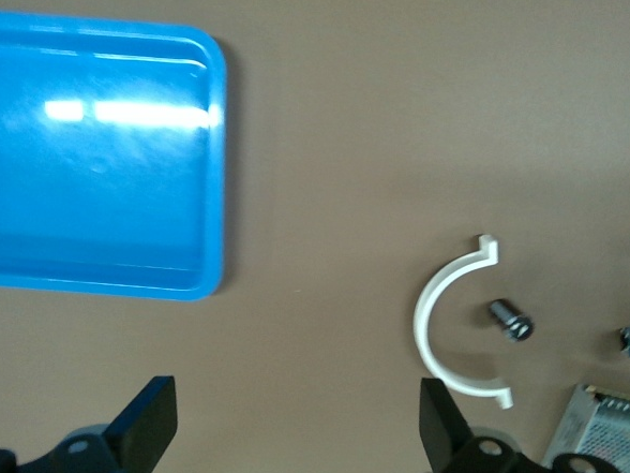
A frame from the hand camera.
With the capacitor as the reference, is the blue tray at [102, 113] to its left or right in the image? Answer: left
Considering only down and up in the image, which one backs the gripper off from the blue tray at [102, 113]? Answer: down
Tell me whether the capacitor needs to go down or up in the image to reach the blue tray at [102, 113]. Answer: up
